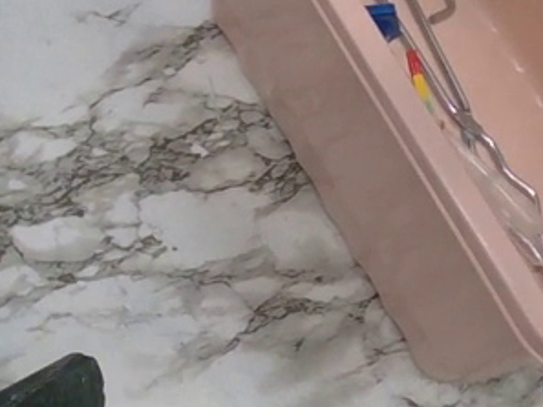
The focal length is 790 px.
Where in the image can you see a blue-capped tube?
(381,13)

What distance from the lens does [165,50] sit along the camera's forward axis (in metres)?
0.437

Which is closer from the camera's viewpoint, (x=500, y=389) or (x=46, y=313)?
(x=46, y=313)

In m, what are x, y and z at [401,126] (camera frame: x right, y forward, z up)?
(0.046, 0.277, 0.027)

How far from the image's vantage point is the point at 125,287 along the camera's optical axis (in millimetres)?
380

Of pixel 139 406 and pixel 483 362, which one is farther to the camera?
pixel 139 406

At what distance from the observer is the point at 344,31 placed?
0.944 feet

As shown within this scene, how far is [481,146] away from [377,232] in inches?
5.12

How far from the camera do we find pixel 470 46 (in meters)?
0.481

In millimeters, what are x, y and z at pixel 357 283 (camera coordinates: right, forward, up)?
(45, 404, -42)

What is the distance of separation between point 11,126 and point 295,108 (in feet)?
0.447

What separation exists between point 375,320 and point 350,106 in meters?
0.127

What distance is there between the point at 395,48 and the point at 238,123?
0.359 feet

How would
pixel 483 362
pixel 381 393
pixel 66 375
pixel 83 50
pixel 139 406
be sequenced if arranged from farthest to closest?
pixel 83 50 → pixel 381 393 → pixel 139 406 → pixel 483 362 → pixel 66 375

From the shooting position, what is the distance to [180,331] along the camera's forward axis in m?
0.377

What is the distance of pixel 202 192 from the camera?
0.408 m

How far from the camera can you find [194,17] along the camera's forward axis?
450mm

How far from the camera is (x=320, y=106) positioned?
1.151 feet
